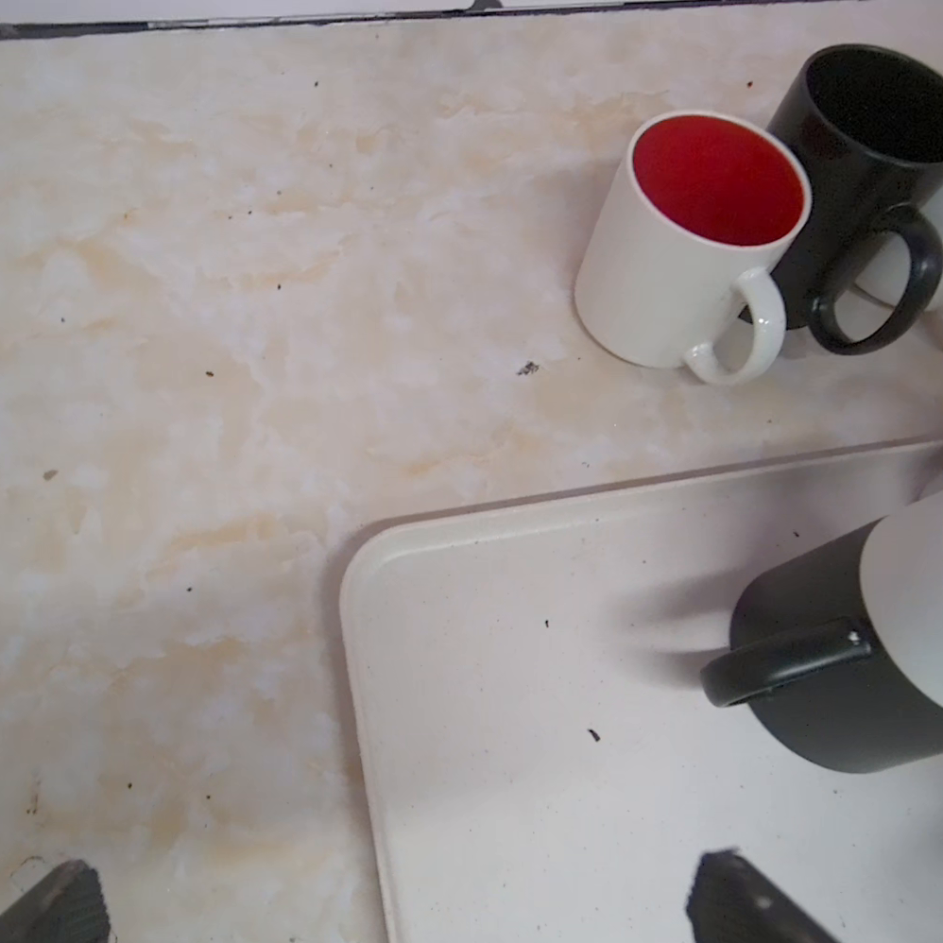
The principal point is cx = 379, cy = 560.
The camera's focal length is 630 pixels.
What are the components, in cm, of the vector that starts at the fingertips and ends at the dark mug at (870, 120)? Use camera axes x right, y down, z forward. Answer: [24.4, -25.0, 22.8]
